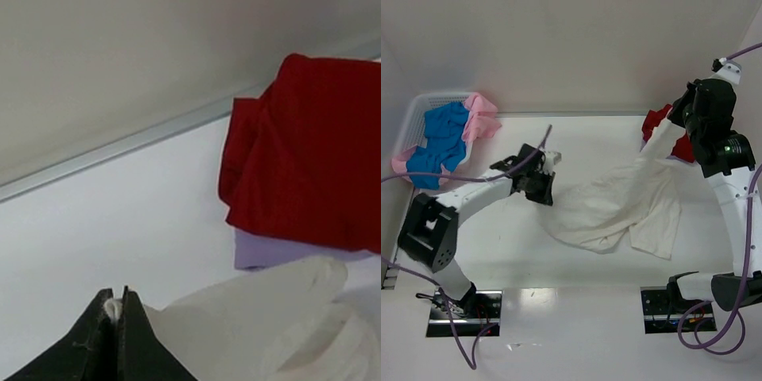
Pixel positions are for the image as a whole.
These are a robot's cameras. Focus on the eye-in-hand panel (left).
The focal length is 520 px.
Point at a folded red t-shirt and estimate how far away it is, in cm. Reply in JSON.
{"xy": [351, 153], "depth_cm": 49.5}
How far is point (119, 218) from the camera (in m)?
0.638
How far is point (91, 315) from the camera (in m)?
0.122
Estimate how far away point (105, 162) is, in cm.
67.8
